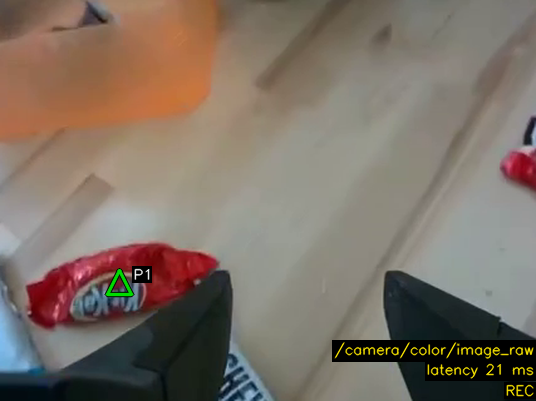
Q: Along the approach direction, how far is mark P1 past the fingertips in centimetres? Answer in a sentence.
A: Counting only the direction the gripper points, mark P1 is ahead of the jaw tips by 6.3cm.
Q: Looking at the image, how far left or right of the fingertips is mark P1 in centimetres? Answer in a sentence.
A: To be in line with mark P1, the fingertips should slide 7.8cm to the left.
